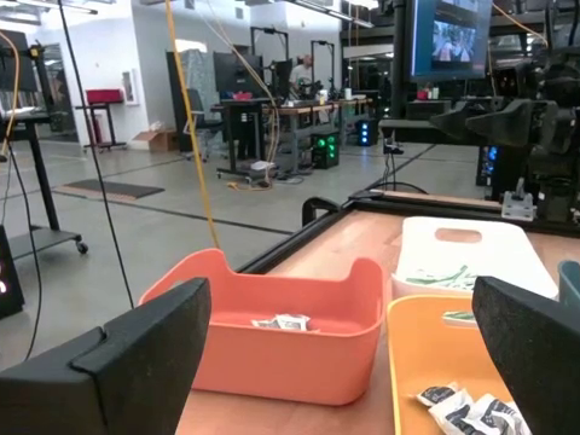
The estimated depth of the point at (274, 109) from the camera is 3.71 m.
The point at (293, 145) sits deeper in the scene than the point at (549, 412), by 3.68 m.
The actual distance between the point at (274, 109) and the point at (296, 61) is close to 1.17 m.
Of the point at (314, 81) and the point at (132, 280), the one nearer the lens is the point at (132, 280).
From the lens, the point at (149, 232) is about 2.67 m away.
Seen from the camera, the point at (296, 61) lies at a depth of 4.54 m.
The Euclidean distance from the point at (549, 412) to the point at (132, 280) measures 2.18 m.
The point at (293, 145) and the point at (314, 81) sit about 0.97 m from each other.
